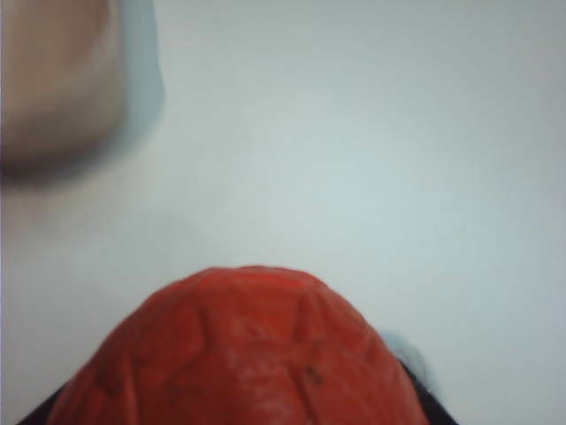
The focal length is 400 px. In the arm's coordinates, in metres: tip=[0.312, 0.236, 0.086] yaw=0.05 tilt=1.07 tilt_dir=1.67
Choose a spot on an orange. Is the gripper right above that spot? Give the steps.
Orange: pixel (240, 355)
Spot straight below the gripper: (250, 367)
Gap right in the picture ≈ 0.002 m
Gap up in the picture ≈ -0.001 m
Picture right, in the arm's axes = (cos(yaw), sin(yaw)) = (cos(0.05), sin(0.05)) = (0.999, 0.050)
Picture up, in the arm's axes = (-sin(yaw), cos(yaw)) = (-0.050, 0.999)
Move = gap right · picture right + gap up · picture up = 0.002 · (0.999, 0.050) + (-0.001) · (-0.050, 0.999) = (0.002, -0.001) m
Target = tip + move = (0.312, 0.236) + (0.002, -0.001) = (0.314, 0.235) m
Distance to move = √(0.002² + (-0.001)²) = 0.002 m
Lined up (within 0.02 m)? 0.002 < 0.02, so yes
